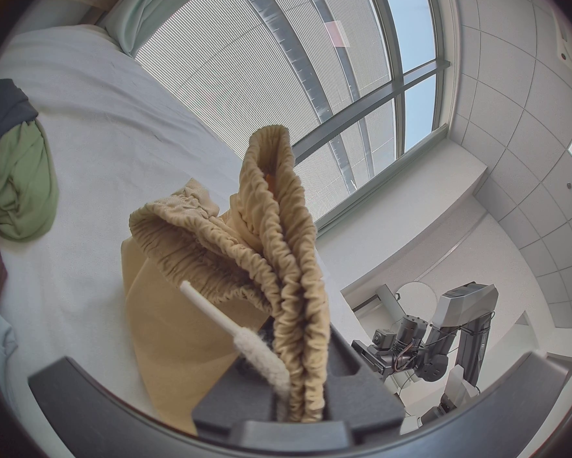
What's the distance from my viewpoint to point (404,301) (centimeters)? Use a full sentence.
The camera is separated from point (404,301) by 202.0 centimeters.
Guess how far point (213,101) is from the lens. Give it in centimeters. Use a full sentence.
Point (213,101) lies at roughly 84.7 centimeters from the camera.
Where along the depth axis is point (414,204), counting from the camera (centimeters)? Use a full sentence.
The z-distance from the camera to point (414,204) is 171.8 centimeters.
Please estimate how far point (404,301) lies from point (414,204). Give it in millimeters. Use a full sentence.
In the real scene, point (404,301) and point (414,204) are separated by 1416 millimeters, point to point.
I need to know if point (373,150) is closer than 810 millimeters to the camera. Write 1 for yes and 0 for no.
0
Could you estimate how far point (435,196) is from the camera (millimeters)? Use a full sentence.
Relative to the camera, point (435,196) sits at a depth of 1607 millimeters.
